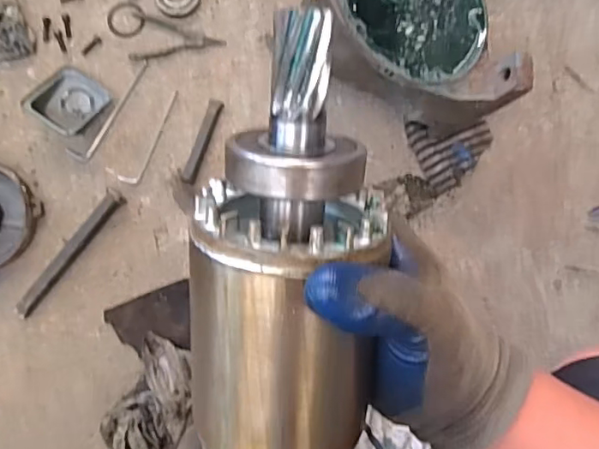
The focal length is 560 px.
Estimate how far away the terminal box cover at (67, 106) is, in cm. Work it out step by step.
Opposite edges: (90, 76), (44, 124)
Actual size: about 9.9 cm
Apparent size = sqrt((90 - 44)^2 + (124 - 76)^2) = 66 px
Distance = focal length * actual size / apparent size = 560 * 9.9 / 66 = 84.0 cm
